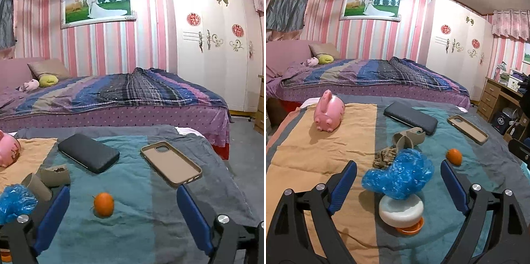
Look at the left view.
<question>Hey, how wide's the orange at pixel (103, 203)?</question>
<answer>approx. 3.2 cm</answer>
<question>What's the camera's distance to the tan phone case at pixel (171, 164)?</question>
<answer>approx. 32.7 cm</answer>
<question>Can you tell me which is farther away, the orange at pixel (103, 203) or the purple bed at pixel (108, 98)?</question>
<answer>the purple bed</answer>
